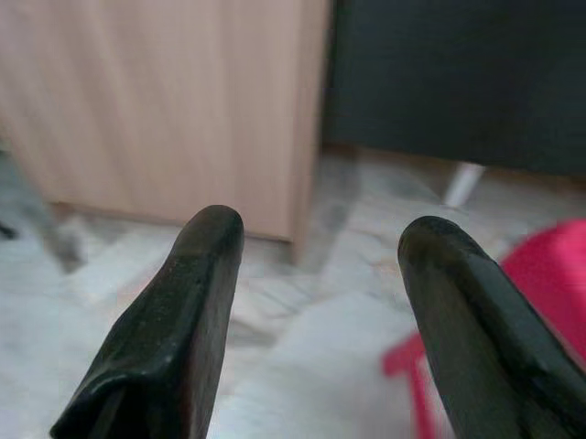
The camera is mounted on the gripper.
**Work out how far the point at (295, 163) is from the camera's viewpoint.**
61.0 cm.

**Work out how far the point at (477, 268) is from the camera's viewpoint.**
7.3 cm.

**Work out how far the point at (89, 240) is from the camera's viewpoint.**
83.4 cm.

